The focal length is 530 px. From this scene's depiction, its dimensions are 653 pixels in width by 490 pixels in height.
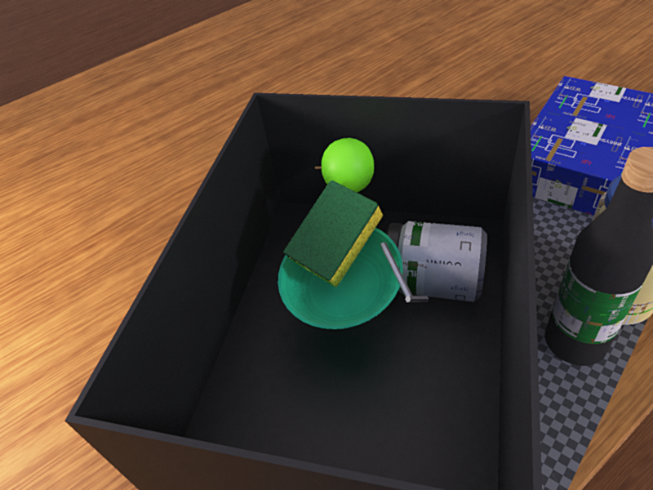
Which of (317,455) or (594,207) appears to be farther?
(594,207)

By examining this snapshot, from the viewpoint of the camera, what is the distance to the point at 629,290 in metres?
0.435

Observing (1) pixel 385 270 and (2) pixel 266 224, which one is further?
(2) pixel 266 224

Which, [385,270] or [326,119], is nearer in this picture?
[385,270]

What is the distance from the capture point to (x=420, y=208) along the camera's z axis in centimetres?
67.8

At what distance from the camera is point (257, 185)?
0.637 metres

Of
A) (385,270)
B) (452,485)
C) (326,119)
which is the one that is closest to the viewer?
(452,485)

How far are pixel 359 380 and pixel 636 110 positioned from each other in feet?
1.661

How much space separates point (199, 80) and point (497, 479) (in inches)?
32.71

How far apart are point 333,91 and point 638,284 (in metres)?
0.613

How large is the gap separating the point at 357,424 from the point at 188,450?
0.676 feet

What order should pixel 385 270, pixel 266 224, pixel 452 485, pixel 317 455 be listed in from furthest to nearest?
pixel 266 224, pixel 385 270, pixel 317 455, pixel 452 485

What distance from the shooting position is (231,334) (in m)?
0.590

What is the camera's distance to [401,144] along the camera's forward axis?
2.009 feet

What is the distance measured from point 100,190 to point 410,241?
1.635 ft

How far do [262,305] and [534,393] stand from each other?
0.347 m

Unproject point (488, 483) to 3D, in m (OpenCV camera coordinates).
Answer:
(0.139, 0.204, 0.455)

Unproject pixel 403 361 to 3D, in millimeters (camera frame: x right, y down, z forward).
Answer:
(79, 119, 543)

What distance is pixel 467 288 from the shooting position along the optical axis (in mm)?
539

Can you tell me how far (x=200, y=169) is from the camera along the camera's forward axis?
2.644ft

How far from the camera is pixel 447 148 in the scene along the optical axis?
60.1cm

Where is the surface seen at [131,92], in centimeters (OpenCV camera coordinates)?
(-36.3, -28.3, 98.8)

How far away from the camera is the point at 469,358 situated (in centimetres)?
53.7
